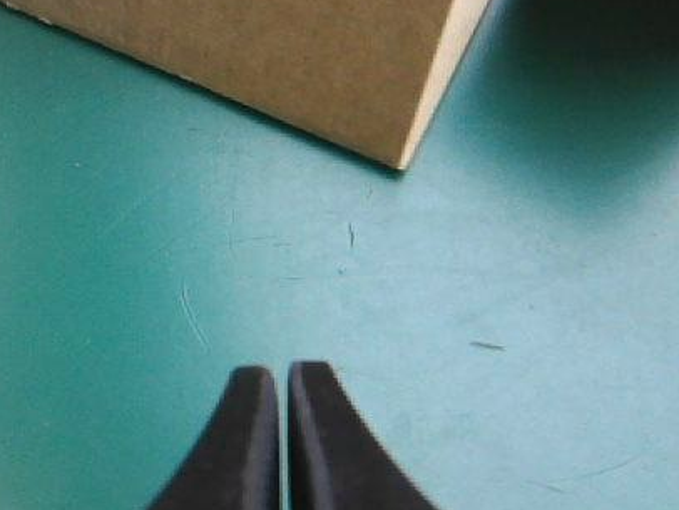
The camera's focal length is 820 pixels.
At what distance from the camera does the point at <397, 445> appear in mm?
234
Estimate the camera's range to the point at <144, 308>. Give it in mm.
245
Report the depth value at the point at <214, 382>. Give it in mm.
237
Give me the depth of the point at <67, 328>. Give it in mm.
240
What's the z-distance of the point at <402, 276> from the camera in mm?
253
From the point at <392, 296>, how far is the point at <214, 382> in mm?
58
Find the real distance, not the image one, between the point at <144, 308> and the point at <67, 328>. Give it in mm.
23
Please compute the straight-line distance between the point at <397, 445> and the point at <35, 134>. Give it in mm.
151
